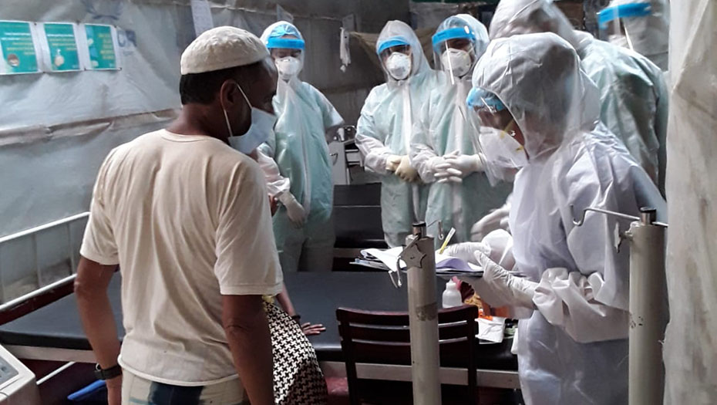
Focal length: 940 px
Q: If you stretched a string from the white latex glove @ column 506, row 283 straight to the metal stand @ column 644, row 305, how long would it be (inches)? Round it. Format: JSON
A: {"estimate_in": 20}
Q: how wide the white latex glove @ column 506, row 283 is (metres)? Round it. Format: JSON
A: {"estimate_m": 0.08}
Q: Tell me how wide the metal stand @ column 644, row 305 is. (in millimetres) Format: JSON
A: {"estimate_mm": 61}
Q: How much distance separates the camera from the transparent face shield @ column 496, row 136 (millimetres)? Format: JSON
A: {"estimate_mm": 2159}
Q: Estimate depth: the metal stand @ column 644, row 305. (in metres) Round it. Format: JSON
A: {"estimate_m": 1.62}
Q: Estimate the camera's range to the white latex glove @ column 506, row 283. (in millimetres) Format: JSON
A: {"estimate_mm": 2101}
